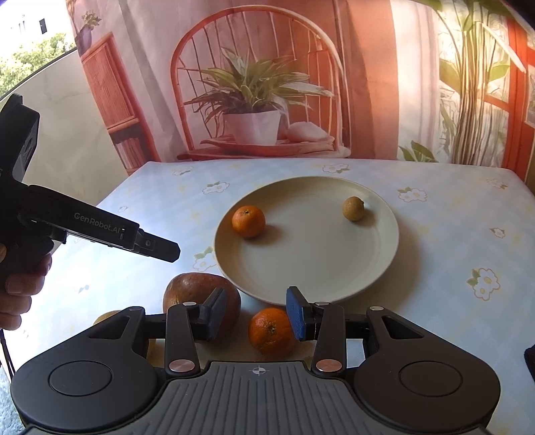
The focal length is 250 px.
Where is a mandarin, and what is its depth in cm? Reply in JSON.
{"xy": [248, 221], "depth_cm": 27.6}
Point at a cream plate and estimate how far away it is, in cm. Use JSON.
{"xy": [375, 264], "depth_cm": 21.6}
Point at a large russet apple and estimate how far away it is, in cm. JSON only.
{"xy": [191, 291], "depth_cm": 16.7}
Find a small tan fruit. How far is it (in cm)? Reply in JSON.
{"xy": [353, 208], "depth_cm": 26.4}
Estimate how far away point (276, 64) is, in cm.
41.8
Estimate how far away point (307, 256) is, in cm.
25.4
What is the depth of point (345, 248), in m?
0.25
